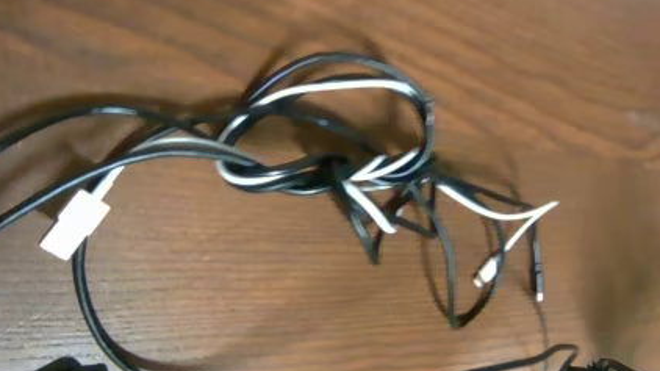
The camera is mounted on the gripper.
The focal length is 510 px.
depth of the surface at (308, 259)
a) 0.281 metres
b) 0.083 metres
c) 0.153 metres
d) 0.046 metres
a
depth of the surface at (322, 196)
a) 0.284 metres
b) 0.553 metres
a
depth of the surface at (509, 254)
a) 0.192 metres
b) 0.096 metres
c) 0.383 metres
c
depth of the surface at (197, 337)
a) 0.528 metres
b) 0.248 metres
b
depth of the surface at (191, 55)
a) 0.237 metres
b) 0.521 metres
a
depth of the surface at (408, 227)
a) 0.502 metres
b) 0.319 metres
b
